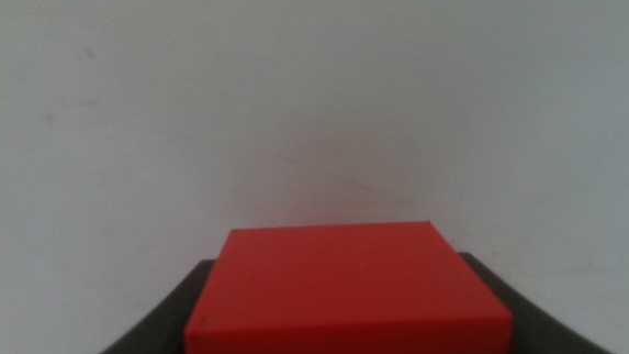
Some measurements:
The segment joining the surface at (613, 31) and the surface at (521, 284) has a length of 8.3 cm.
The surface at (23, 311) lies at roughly 14.0 cm from the camera.
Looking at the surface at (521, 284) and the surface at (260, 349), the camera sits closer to the surface at (260, 349).
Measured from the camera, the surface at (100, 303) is 14.2 cm away.
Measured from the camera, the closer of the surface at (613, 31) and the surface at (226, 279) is the surface at (226, 279).
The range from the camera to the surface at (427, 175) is 15.0 cm.
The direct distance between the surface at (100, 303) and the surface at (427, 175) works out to 10.1 cm.
